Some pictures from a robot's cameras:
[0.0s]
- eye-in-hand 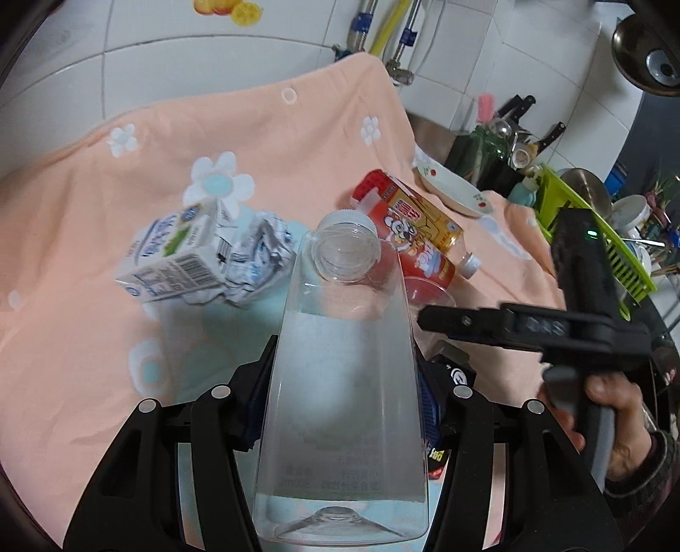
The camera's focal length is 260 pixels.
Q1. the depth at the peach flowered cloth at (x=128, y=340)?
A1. 16.6 centimetres.

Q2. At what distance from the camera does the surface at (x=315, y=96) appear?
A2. 32.2 centimetres.

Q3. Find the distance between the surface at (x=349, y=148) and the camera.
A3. 37.5 centimetres.

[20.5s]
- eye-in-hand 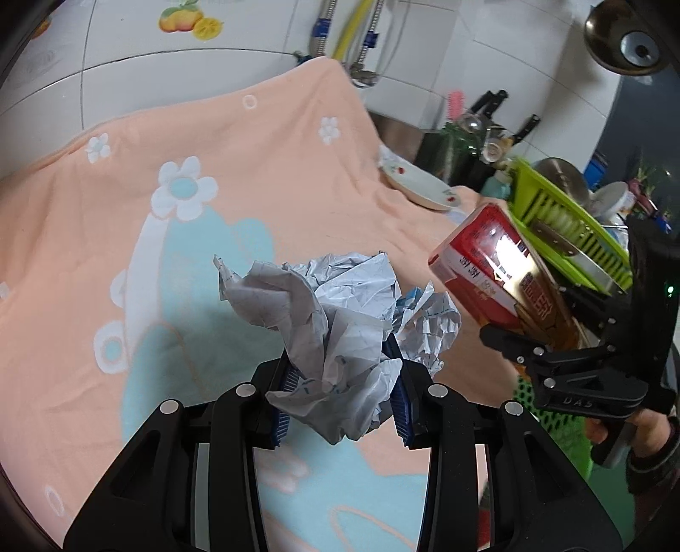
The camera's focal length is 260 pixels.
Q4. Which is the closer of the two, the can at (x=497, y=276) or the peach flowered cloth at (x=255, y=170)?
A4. The can.

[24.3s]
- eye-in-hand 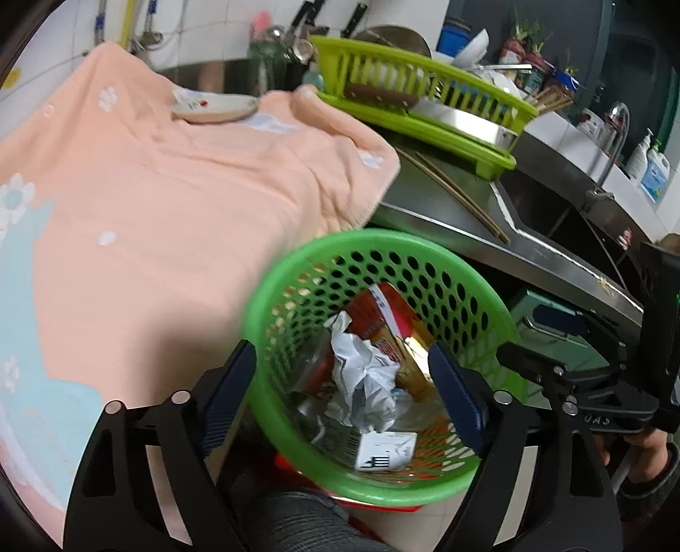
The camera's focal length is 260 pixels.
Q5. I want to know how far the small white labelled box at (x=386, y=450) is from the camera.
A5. 19.9 centimetres.

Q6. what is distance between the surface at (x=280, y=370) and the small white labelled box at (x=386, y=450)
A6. 13.0 centimetres.

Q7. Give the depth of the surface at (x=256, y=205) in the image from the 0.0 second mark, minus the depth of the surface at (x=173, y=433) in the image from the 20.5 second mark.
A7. 27.3 centimetres.

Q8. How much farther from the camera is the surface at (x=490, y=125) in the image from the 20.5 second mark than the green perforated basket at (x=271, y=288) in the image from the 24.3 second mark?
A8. 36.8 centimetres.

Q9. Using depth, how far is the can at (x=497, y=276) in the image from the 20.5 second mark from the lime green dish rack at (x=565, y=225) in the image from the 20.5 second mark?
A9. 44.7 centimetres.

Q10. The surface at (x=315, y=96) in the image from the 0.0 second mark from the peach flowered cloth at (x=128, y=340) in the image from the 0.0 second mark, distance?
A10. 38.6 centimetres.

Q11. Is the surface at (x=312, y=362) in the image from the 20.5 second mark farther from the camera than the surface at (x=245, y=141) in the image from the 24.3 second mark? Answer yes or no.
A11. No.

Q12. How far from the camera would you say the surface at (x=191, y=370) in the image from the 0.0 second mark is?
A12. 17.2 centimetres.

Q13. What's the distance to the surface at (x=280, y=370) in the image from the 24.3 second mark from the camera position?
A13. 24.4 centimetres.

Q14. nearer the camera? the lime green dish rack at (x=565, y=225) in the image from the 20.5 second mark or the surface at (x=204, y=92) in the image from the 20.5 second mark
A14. The surface at (x=204, y=92) in the image from the 20.5 second mark.

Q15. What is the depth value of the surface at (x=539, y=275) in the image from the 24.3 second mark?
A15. 28.3 centimetres.

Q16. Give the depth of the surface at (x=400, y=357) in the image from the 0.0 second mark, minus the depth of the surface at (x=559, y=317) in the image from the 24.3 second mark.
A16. -8.5 centimetres.

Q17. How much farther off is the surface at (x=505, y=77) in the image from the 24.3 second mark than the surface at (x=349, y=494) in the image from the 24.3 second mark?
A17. 18.9 centimetres.

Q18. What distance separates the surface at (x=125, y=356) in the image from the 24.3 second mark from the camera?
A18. 11.6 centimetres.

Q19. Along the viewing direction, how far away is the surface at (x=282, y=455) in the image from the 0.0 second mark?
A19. 6.3 centimetres.

